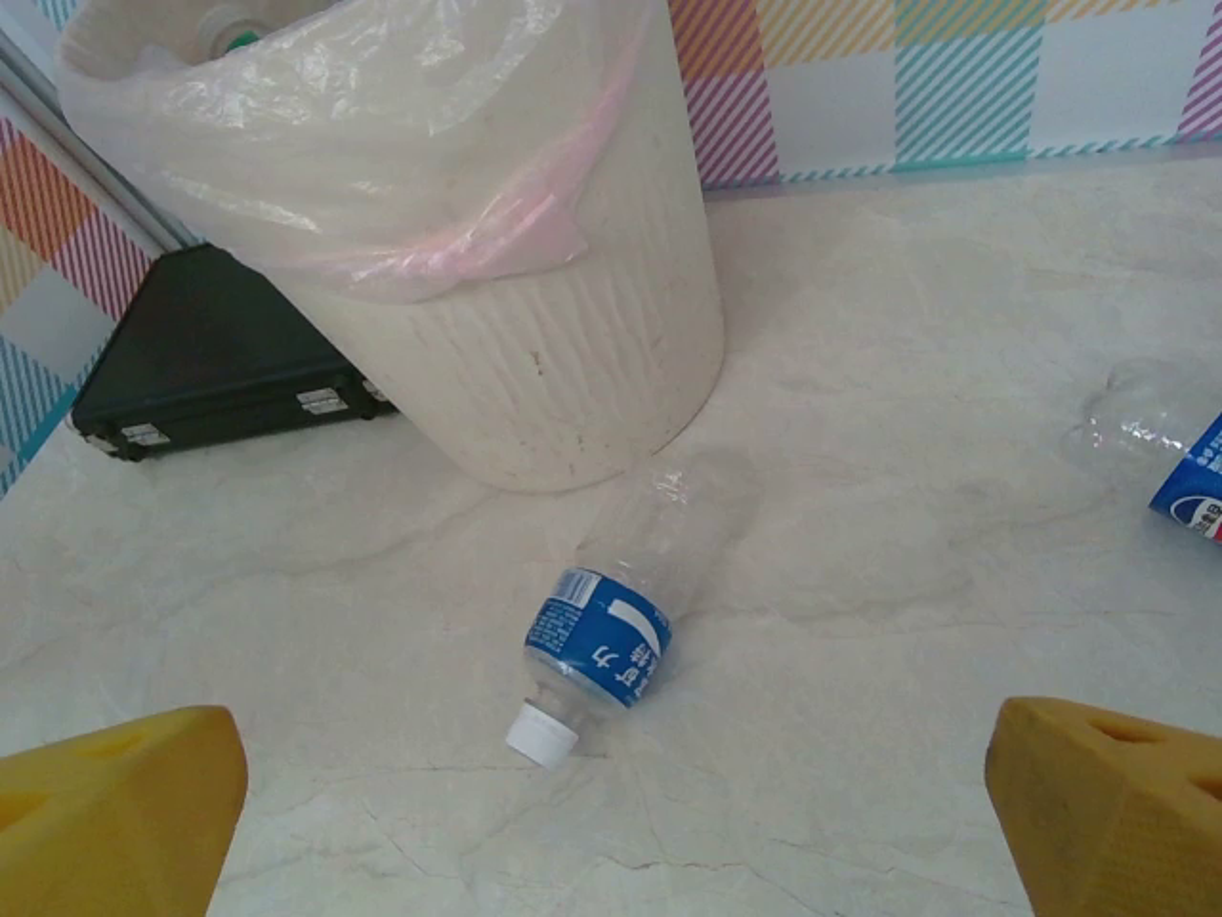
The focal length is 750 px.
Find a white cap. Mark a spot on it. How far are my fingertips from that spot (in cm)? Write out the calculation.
Where the fingertips would meet: pixel (614, 744), depth ~ 9.3 cm
White cap: pixel (541, 736), depth ~ 34.8 cm
Forward = object depth - fingertip depth = 34.8 - 9.3 = 25.5 cm
Right of the fingertips ~ -3.0 cm
Down from the fingertips ~ 9.3 cm
Distance = sqrt(forward**2 + right**2 + down**2) = sqrt(25.5**2 + (-3.0)**2 + 9.3**2) = 27.3 cm
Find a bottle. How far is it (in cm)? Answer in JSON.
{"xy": [1148, 434], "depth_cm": 33.0}
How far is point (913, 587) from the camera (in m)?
0.376
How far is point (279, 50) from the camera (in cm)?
23.2
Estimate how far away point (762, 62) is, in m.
0.530
